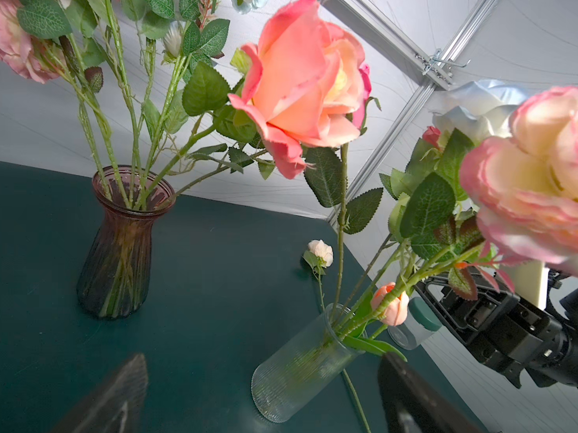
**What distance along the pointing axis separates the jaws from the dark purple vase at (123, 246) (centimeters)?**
25 cm

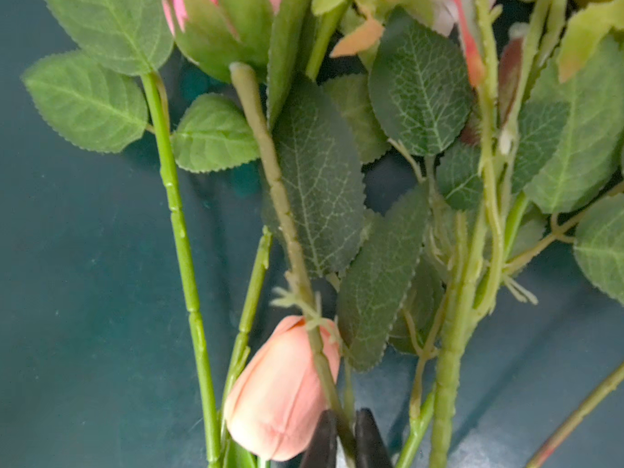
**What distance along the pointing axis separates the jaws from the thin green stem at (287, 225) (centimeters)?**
3 cm

